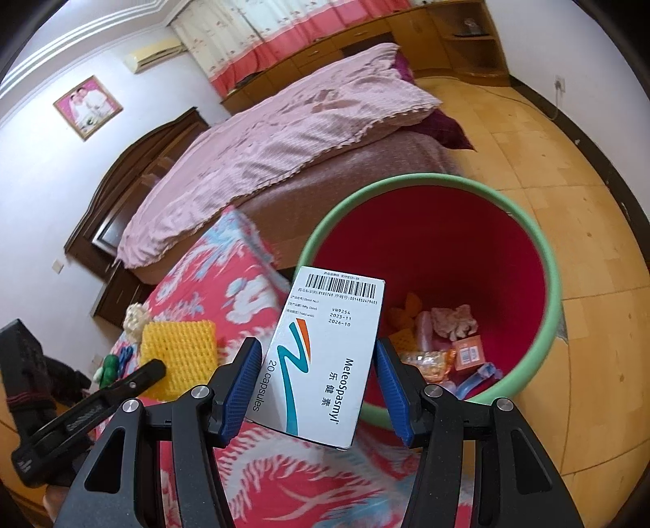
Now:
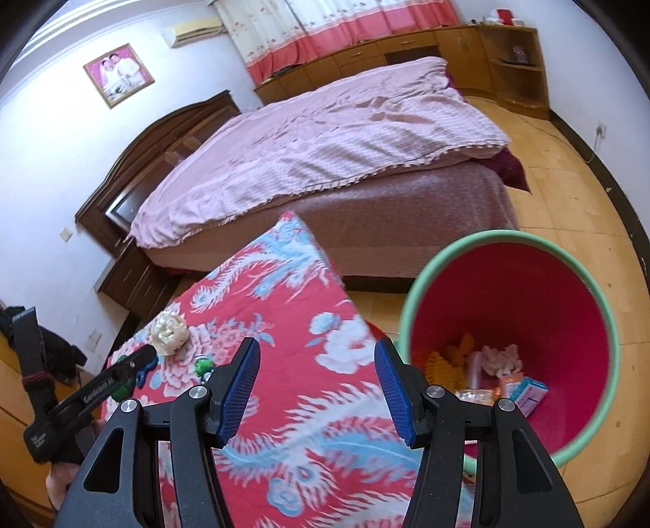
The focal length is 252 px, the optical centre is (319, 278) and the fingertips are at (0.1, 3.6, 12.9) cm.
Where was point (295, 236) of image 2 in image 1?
[228, 225]
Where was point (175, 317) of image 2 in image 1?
[140, 308]
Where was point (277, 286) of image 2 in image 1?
[211, 267]
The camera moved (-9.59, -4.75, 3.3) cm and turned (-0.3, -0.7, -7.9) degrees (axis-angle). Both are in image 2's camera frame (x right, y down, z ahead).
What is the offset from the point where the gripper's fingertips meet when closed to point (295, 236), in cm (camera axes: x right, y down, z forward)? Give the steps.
In image 1: (228, 225)
Lens distortion: too large to triangulate
Depth by eye ~ 35.3 cm
Right of the camera = (x - centre x) * depth / focal length = (295 - 319) * 35.3 / 252 = -3.4 cm
Down from the camera = (y - centre y) * depth / focal length = (236 - 278) * 35.3 / 252 = -5.9 cm
From the fingertips = (right, down, depth) - fingertips = (-3.4, -5.9, 35.3) - (0.1, 3.6, 12.9) = (-3.5, -9.5, 22.4) cm
Between the fingers? no
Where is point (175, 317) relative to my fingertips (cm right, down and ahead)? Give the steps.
In image 1: (140, 308)
Lens distortion: too large to triangulate
Depth by eye ~ 30.7 cm
Right of the camera ~ -20.1 cm
Down from the camera ~ 5.5 cm
From the fingertips = (right, down, depth) - fingertips = (-20.1, 5.5, 30.7) - (0.1, 3.6, 12.9) = (-20.2, 1.9, 17.8) cm
Between the fingers? no
